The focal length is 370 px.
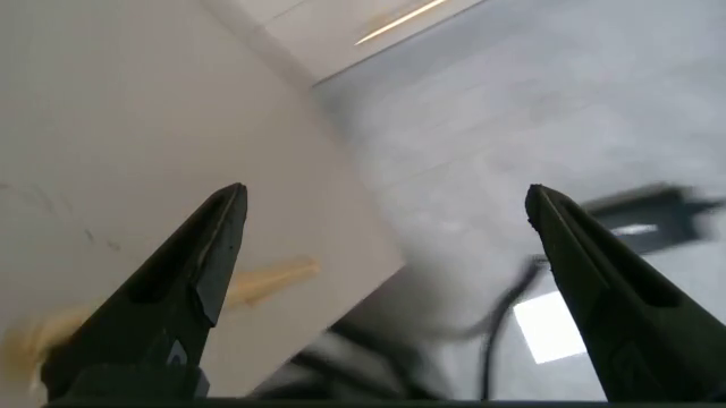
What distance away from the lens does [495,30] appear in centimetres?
71.8

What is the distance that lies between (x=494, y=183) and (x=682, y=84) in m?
0.377

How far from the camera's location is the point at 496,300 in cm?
74.7

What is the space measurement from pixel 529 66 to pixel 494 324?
0.518 metres

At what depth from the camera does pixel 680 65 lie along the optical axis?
67.4 cm

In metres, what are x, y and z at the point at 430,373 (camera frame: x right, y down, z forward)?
(0.146, 0.359, 0.776)

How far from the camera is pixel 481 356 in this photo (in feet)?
2.478

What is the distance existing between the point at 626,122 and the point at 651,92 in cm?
6.9

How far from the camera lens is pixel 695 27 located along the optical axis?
664mm

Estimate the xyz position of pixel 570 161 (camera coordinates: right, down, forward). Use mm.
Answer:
(409, -82, 721)

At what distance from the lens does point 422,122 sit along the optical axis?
2.503ft

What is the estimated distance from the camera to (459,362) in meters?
0.762

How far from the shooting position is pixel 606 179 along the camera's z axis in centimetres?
70.8

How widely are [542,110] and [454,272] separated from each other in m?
0.368

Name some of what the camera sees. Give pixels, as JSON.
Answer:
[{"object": "pale cabinet panel", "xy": [136, 170]}]
